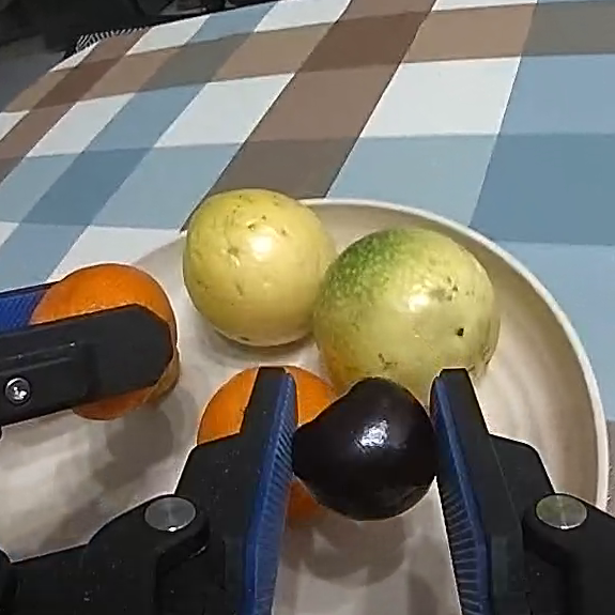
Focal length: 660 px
Estimate the small dark fruit's real width, not how big it looks in the image.
(A) 0.014 m
(B) 0.025 m
(B) 0.025 m
At what distance from the camera does the small dark fruit appear?
(A) 0.066 m
(B) 0.108 m
(C) 0.176 m
(B) 0.108 m
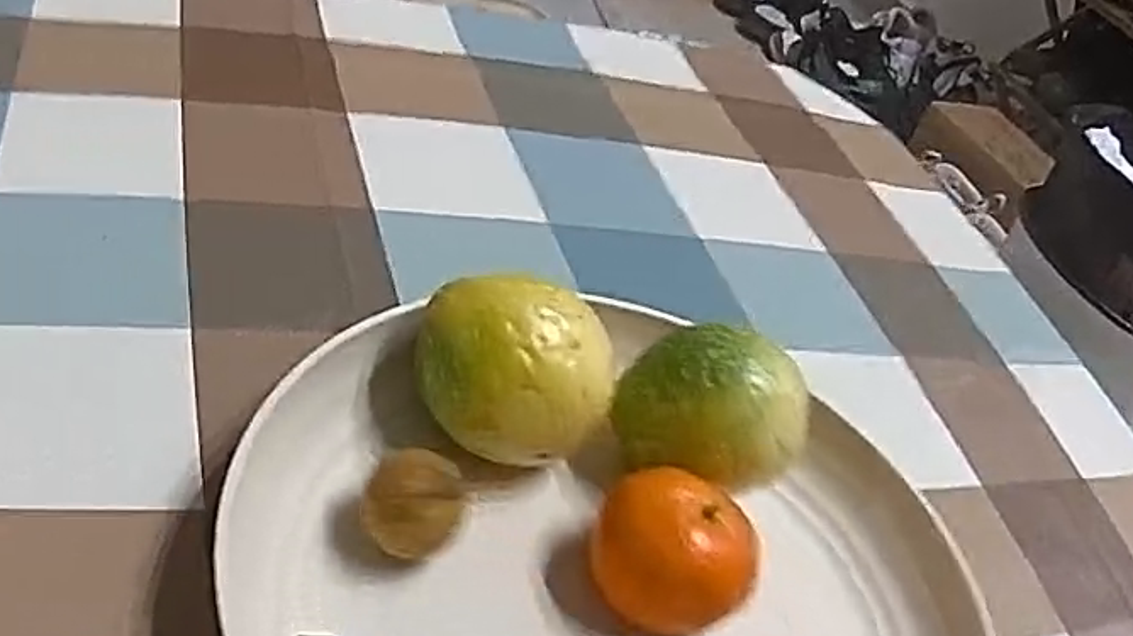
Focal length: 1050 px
Estimate the small brown fruit at pixel column 414, row 502's real width, not how big it looks in the image.
(A) 0.011 m
(B) 0.051 m
(C) 0.024 m
(C) 0.024 m
At what distance from the camera does the yellow-green fruit at pixel column 511, row 370 appear?
(A) 0.392 m
(B) 0.250 m
(C) 0.159 m
(B) 0.250 m
